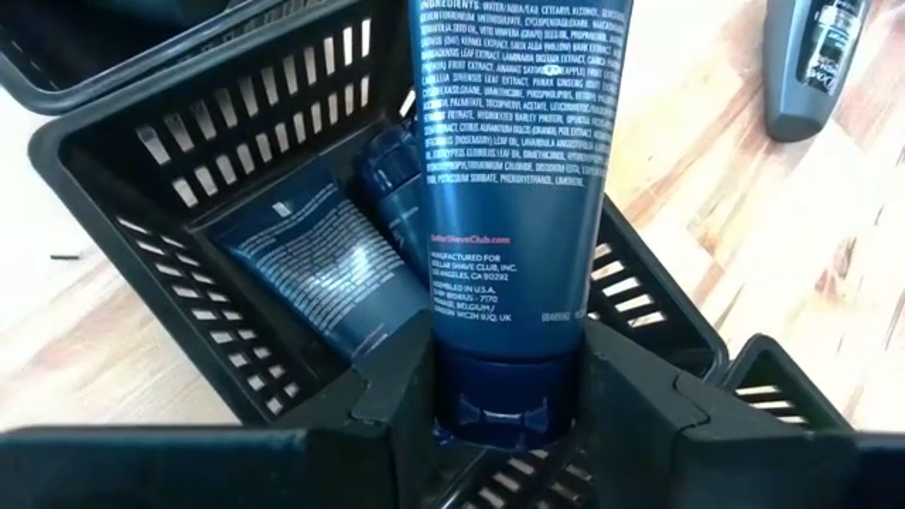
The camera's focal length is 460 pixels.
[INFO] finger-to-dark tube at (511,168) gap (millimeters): 48
